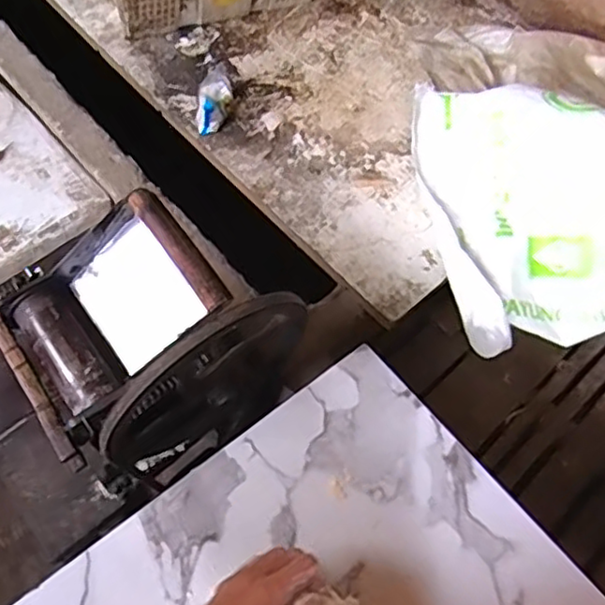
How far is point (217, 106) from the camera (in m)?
1.174
